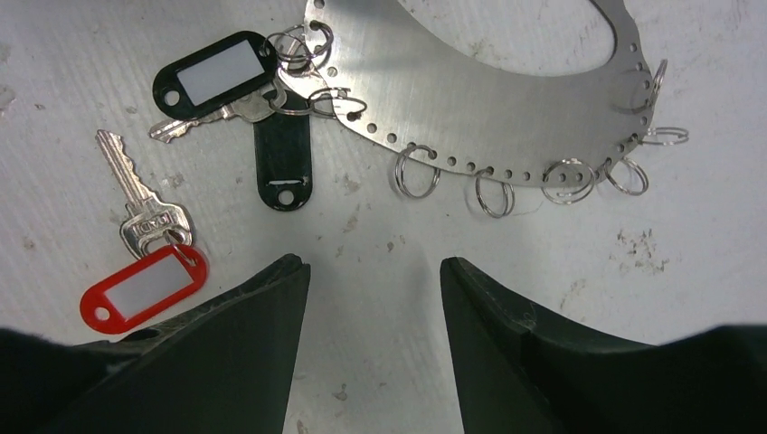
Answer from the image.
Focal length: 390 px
How long is the red-tagged key at column 166, row 276 physically? Give it in millimeters. Answer: 50
Looking at the red-tagged key at column 166, row 276, how wide is it? Give it in millimeters. Answer: 21
How big is the black tag at column 198, row 85 along its longest side? Give it in millimeters. Answer: 49
Now find how far the black tag at column 198, row 85 is from the silver key at column 158, row 217. Give it in millimeters. Answer: 54
From this photo, how wide is the black tag at column 198, row 85? Give it in millimeters. Answer: 23
